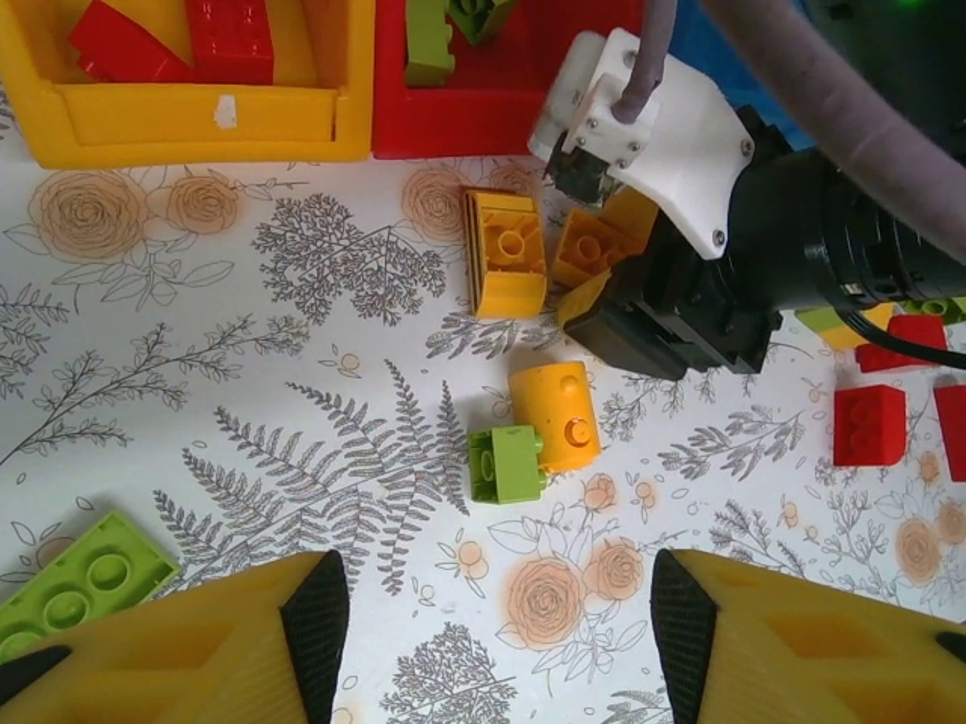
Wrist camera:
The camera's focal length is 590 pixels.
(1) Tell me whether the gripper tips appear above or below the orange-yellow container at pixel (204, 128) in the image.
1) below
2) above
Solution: 1
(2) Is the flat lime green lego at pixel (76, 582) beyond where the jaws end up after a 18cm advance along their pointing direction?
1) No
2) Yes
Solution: 1
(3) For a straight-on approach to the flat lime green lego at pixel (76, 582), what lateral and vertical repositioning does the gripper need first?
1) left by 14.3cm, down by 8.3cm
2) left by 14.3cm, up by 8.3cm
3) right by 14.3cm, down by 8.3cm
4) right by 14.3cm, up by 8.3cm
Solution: 1
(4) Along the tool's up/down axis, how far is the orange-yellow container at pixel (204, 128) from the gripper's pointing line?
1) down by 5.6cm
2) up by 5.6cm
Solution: 2
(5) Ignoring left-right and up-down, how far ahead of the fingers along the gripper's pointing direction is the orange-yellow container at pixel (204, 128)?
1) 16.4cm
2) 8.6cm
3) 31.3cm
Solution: 1
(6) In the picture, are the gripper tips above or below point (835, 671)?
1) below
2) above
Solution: 2
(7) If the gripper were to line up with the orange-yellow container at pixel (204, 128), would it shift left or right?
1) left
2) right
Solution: 1
